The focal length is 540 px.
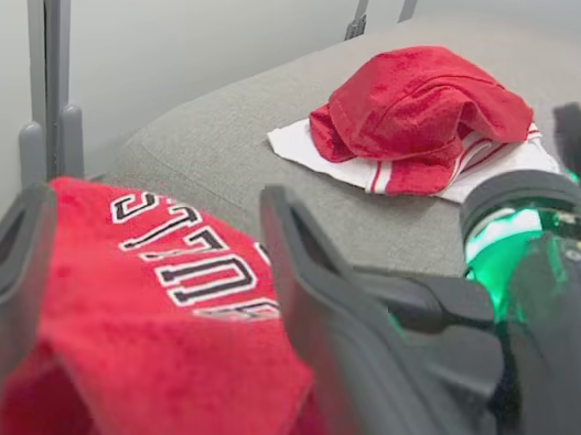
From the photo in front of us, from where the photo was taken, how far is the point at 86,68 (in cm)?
76.4

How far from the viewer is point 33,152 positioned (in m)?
0.736

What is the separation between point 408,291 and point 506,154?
429mm

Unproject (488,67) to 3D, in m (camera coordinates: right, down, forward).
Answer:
(0.287, -0.223, 0.845)

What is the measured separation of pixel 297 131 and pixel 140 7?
0.417 m

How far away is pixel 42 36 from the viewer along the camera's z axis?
2.156 feet

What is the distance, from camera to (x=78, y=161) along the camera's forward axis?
837mm

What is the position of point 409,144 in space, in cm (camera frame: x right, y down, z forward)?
(9.8, -6.3, 48.2)

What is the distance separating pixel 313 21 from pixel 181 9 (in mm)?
559

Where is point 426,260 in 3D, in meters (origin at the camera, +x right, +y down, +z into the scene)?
(0.103, 0.032, 0.457)

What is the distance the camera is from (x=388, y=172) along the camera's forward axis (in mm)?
491

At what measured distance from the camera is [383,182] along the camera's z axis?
1.591 ft

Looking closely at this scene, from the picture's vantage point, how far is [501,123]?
0.507 m

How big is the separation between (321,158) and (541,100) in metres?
0.375

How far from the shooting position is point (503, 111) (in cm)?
51.1

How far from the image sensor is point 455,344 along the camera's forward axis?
0.145m

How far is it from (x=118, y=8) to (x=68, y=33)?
0.331 ft
